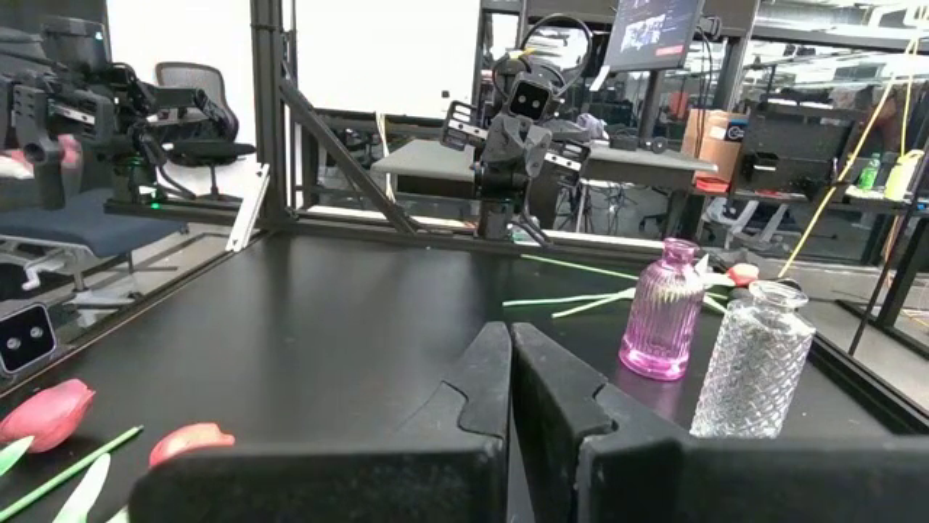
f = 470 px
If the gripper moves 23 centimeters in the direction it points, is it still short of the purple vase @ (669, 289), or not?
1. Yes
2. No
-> 1. Yes
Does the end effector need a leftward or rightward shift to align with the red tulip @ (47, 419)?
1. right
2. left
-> 2. left
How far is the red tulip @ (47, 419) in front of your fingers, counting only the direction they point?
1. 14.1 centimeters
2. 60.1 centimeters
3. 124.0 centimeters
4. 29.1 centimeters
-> 1. 14.1 centimeters
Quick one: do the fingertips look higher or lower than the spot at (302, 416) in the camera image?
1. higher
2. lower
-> 1. higher
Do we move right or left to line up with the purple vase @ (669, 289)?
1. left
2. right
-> 2. right
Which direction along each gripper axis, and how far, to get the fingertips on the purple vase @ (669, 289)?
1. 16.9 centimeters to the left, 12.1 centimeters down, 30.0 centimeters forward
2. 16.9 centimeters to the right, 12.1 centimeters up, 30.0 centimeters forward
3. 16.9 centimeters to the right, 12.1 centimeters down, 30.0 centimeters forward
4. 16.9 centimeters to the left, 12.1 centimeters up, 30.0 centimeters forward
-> 3. 16.9 centimeters to the right, 12.1 centimeters down, 30.0 centimeters forward
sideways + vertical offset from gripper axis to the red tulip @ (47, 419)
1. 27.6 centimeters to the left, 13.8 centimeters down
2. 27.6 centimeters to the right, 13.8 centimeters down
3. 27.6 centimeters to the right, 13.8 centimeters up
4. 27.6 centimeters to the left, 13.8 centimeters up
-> 1. 27.6 centimeters to the left, 13.8 centimeters down
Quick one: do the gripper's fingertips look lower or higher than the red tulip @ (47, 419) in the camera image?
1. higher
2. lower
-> 1. higher
